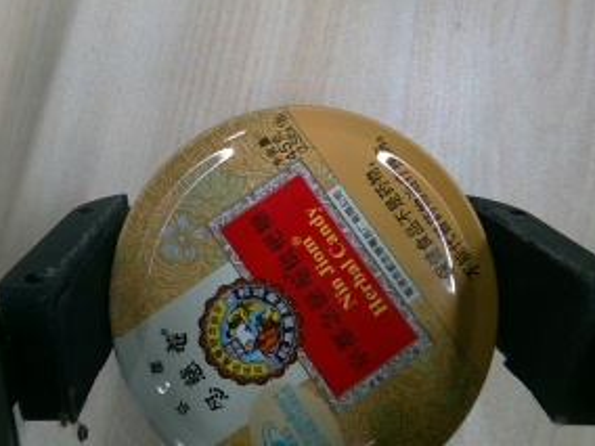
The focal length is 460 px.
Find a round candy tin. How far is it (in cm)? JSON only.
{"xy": [304, 294], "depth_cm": 7.4}
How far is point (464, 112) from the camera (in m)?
0.115
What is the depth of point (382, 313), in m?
0.074
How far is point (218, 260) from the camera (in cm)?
7.5
